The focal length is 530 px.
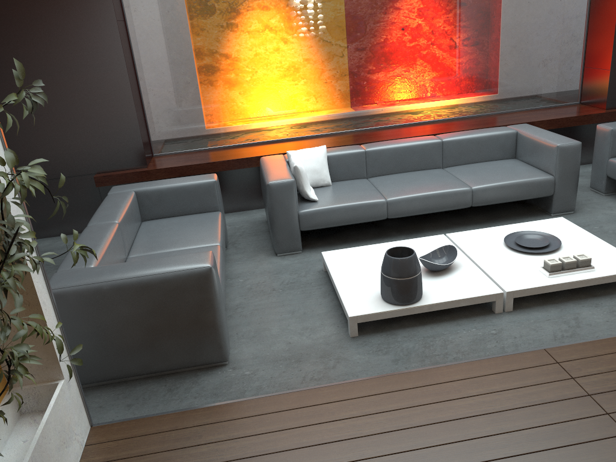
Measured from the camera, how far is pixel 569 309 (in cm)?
338

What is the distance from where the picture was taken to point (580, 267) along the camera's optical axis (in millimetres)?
3507

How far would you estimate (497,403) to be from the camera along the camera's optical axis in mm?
2645

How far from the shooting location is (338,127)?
600 cm

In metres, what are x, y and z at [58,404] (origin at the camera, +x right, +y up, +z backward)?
(-1.12, -0.78, -2.40)

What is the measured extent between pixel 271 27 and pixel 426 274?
326cm

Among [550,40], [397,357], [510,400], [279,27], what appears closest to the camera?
[510,400]

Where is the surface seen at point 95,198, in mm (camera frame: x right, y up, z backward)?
(-2157, 327, -5426)

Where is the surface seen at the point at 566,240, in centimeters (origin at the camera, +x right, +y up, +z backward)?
(192, -7, -396)

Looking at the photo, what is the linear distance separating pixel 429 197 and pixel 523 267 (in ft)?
3.69

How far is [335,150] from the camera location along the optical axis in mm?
5031

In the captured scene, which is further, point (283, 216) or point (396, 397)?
point (283, 216)

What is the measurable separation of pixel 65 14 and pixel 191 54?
1.22 m

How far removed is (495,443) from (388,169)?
3.11m

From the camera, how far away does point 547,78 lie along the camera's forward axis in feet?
20.2

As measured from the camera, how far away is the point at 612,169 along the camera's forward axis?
4.93 m

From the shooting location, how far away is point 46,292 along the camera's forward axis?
245 centimetres

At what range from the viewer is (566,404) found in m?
2.60

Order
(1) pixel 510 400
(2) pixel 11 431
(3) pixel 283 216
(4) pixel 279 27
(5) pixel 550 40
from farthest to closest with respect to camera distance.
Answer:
(5) pixel 550 40 → (4) pixel 279 27 → (3) pixel 283 216 → (1) pixel 510 400 → (2) pixel 11 431

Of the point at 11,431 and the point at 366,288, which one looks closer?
the point at 11,431

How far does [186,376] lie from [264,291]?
3.41 feet

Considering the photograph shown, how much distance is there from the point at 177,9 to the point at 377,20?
206cm

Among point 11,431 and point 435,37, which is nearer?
point 11,431
